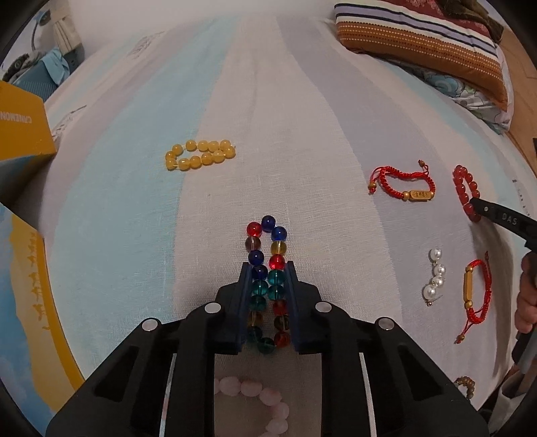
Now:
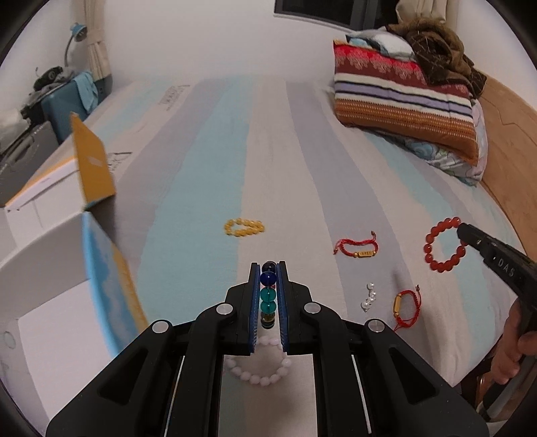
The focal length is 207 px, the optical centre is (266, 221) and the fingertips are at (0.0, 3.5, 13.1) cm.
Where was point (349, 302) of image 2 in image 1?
[403, 281]
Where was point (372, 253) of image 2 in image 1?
[428, 196]
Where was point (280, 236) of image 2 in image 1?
[267, 164]
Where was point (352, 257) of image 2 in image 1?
[400, 200]
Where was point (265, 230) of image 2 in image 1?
[237, 154]
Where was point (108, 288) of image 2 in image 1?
out of view
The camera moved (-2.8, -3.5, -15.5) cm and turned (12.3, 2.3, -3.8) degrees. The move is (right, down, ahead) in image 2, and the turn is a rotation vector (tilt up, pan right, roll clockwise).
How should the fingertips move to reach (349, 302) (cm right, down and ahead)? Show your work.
In image 1: (403, 281)
Lens distortion: too large to triangulate
Depth ≈ 26.2 cm
Right of the camera ≈ 11.8 cm
Down from the camera ≈ 11.5 cm
Offset = (right, down, depth) - fingertips = (11.8, 11.5, 26.2) - (0.0, 3.5, 13.1) = (11.8, 8.0, 13.1) cm
Would closing now pinch that exact spot? no
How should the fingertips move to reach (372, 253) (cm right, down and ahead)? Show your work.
In image 1: (428, 196)
Lens distortion: too large to triangulate
Depth ≈ 31.2 cm
Right of the camera ≈ 17.6 cm
Down from the camera ≈ 5.5 cm
Offset = (right, down, depth) - fingertips = (17.6, 5.5, 31.2) - (0.0, 3.5, 13.1) = (17.6, 2.0, 18.1) cm
Would closing now pinch that exact spot? no
